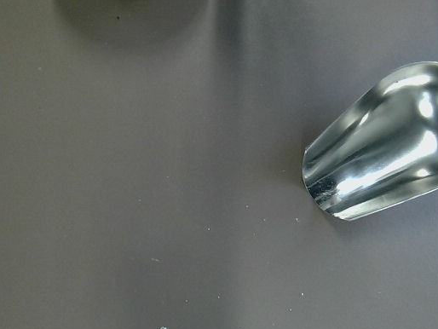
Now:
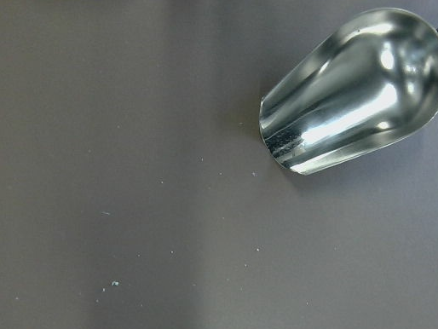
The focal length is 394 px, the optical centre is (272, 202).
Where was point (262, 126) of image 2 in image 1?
[305, 175]
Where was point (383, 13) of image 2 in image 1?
[421, 66]
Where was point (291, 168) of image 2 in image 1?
[334, 214]
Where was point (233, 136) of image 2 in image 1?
[277, 184]
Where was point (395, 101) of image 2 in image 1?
[436, 149]
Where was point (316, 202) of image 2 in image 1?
[359, 246]
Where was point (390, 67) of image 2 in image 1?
[429, 116]
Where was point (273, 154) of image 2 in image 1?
[315, 200]
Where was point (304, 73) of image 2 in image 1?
[345, 124]
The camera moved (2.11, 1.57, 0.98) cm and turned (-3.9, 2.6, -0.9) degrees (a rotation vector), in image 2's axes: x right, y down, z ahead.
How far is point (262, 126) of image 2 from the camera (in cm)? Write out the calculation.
Same point in image 1: (305, 175)
Lens distortion: small
Without the rotation = (305, 175) rotated by (3.9, -2.6, 0.9) degrees = (288, 148)
Parallax in x = 288 − 262 = 26 px
Pixels from centre = 288 − 272 = 16 px
Depth = (focal length × move right − pixels from centre × move ahead) ÷ parallax = (394 × 2.11 − 16 × 0.98) ÷ 26 = (831.34 − 15.68) ÷ 26 = 815.66 ÷ 26 = 31.4 cm
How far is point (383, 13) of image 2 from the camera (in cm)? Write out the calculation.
Same point in image 1: (421, 66)
Lens distortion: small
Without the rotation = (421, 66) rotated by (3.9, -2.6, 0.9) degrees = (407, 40)
Parallax in y = 40 − 13 = 27 px
Pixels from centre = 40 − 202 = -162 px
Depth = (focal length × move down − pixels from centre × move ahead) ÷ parallax = (394 × 1.57 − (-162) × 0.98) ÷ 27 = (618.58 − (-158.76)) ÷ 27 = 777.34 ÷ 27 = 28.8 cm
